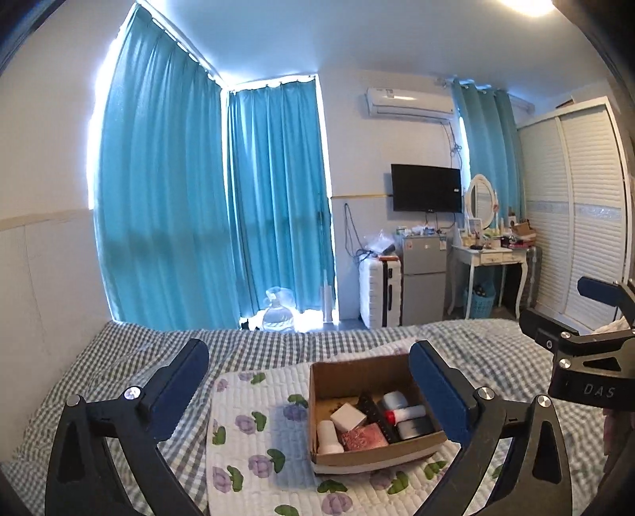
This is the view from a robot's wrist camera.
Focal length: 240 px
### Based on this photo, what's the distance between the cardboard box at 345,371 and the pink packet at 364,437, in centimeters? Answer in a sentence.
The Euclidean distance from the cardboard box at 345,371 to the pink packet at 364,437 measures 13.2 cm.

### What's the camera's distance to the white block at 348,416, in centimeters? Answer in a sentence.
Seen from the camera, the white block at 348,416 lies at a depth of 38.1 cm.

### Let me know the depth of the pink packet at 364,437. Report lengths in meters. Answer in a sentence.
Looking through the camera, the pink packet at 364,437 is about 0.331 m away.

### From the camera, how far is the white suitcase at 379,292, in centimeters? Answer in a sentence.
Seen from the camera, the white suitcase at 379,292 lies at a depth of 184.8 cm.

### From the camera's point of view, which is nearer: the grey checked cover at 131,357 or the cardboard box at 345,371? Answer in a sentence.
Between the grey checked cover at 131,357 and the cardboard box at 345,371, the lens is nearest to the cardboard box.

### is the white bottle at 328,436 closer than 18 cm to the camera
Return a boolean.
False

